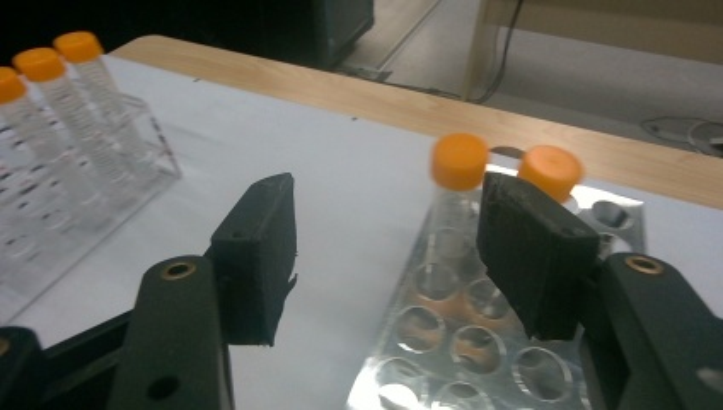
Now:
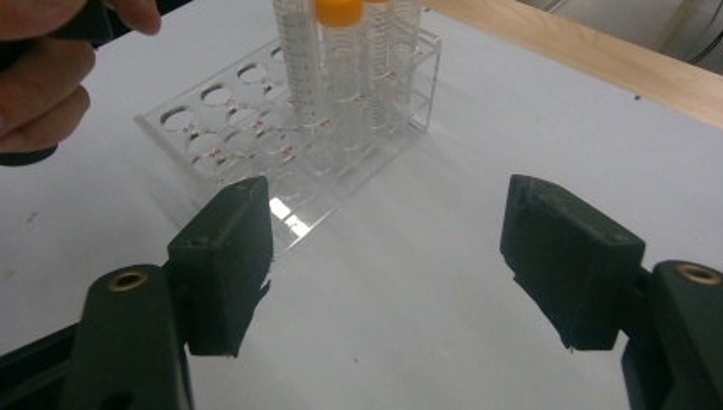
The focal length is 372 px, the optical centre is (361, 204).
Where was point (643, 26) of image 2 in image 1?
[458, 67]
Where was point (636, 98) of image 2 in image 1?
[354, 119]
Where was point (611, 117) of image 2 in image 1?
[333, 136]
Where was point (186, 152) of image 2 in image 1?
out of view
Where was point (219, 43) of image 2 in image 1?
out of view
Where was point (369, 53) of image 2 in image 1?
[65, 120]
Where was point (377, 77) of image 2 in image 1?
[85, 138]
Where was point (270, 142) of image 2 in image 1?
out of view
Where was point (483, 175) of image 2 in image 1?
[226, 200]
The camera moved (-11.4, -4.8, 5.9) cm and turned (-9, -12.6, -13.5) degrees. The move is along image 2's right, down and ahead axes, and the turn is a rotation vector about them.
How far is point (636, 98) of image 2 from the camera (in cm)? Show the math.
Match in image 1: (354, 119)
Lens distortion: small
Corrected for the turn = (354, 119) rotated by (9, 12.6, 13.5) degrees = (467, 63)
Shift in x = 467 - 636 = -169 px
Pixels from centre = 467 - 361 = 106 px
Depth = (focal length × move right - pixels from centre × move ahead) / shift = (372 × (-11.4) - 106 × 5.9) / (-169) = (-4240.8 - 625.4) / (-169) = -4866.2 / (-169) = 28.8 cm
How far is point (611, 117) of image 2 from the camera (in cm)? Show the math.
Match in image 1: (333, 136)
Lens distortion: small
Corrected for the turn = (333, 136) rotated by (9, 12.6, 13.5) degrees = (440, 77)
Shift in x = 440 - 611 = -171 px
Pixels from centre = 440 - 361 = 79 px
Depth = (focal length × move right - pixels from centre × move ahead) / shift = (372 × (-11.4) - 79 × 5.9) / (-171) = (-4240.8 - 466.1) / (-171) = -4706.9 / (-171) = 27.5 cm
